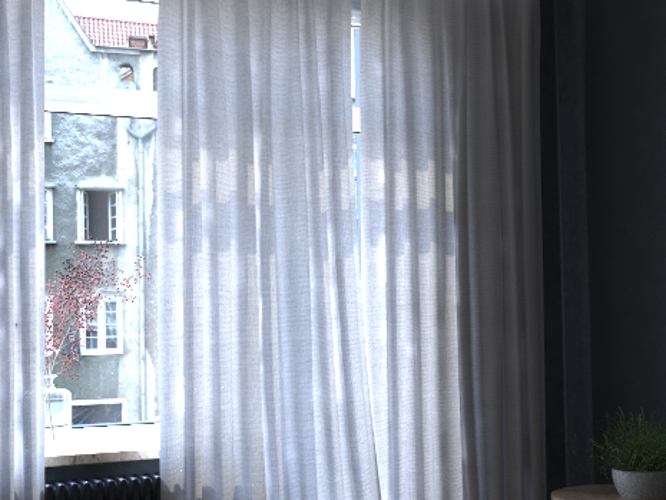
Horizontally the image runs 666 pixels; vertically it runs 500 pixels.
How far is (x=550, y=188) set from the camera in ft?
19.5

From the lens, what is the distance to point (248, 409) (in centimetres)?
489

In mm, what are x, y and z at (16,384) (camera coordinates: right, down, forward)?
(-1120, 477, 4519)

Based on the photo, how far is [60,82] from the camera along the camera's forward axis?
504cm

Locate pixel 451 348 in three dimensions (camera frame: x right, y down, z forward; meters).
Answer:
(0.50, 0.42, 5.36)

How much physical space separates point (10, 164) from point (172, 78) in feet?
2.39

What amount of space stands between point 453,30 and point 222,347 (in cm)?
175

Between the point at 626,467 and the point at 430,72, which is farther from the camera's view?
the point at 430,72

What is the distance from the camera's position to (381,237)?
207 inches

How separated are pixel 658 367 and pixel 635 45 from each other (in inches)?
55.3

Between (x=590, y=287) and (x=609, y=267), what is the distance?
155 millimetres

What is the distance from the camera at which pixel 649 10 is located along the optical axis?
545 centimetres

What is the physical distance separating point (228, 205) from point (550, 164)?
1.78m

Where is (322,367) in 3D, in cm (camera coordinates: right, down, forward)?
(-4, 47, 504)

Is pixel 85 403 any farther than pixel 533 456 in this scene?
No

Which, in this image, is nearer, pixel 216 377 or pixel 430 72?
pixel 216 377

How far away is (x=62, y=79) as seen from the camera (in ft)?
16.5

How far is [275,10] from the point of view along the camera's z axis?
509 centimetres

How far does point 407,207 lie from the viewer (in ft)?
17.5

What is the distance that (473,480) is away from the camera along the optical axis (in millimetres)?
5371

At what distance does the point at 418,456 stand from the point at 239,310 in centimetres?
101
